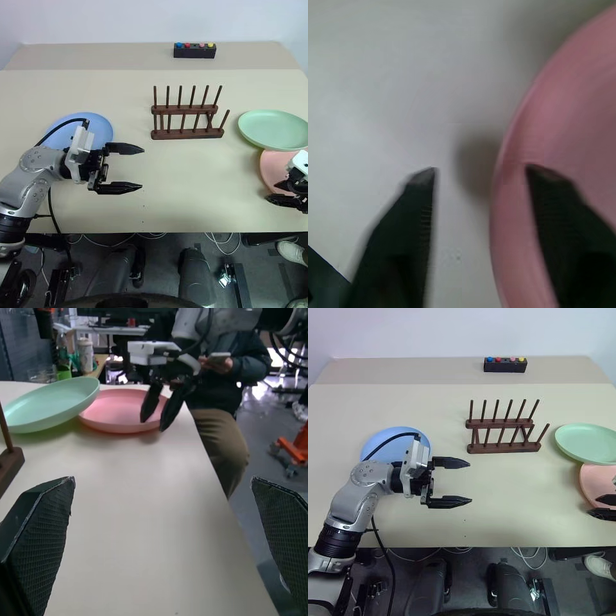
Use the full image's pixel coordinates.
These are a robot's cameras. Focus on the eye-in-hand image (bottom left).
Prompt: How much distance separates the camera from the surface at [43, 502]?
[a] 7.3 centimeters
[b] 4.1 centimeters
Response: [a] 7.3 centimeters

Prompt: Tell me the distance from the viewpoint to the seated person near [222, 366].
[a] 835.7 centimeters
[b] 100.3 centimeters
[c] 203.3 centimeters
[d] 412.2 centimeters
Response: [b] 100.3 centimeters

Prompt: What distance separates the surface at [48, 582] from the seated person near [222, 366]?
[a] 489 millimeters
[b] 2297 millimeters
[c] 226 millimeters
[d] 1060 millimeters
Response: [d] 1060 millimeters

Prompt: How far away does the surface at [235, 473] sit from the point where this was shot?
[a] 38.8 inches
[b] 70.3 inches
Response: [a] 38.8 inches

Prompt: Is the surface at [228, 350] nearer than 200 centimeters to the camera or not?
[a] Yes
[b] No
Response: [a] Yes

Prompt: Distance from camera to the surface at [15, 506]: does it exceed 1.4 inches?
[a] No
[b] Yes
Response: [b] Yes

